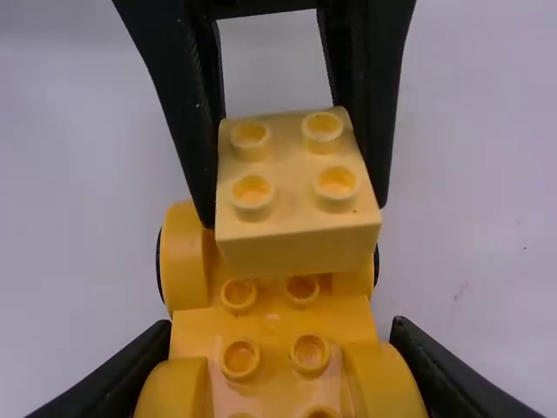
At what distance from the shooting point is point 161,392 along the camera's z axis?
0.07 metres

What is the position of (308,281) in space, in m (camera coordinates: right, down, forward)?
(0.008, 0.018, 0.091)

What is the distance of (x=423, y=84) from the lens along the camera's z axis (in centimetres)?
18.3

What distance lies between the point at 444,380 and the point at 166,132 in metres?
0.15

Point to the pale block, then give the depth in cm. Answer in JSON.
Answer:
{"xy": [291, 192], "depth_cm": 7.1}

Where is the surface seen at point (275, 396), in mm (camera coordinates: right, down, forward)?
(-1, 41, 76)

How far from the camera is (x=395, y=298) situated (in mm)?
109

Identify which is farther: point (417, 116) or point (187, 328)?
point (417, 116)

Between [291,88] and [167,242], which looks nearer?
[167,242]

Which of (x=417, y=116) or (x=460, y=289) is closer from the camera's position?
(x=460, y=289)

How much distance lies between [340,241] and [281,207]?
0.046 feet

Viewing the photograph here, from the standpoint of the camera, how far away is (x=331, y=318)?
0.09 m

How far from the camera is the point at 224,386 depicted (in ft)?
0.26

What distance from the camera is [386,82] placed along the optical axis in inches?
2.75

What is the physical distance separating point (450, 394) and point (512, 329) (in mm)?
57

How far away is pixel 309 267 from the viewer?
0.08 meters

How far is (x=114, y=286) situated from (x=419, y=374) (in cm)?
9.6

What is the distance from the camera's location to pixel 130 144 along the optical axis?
0.16 meters
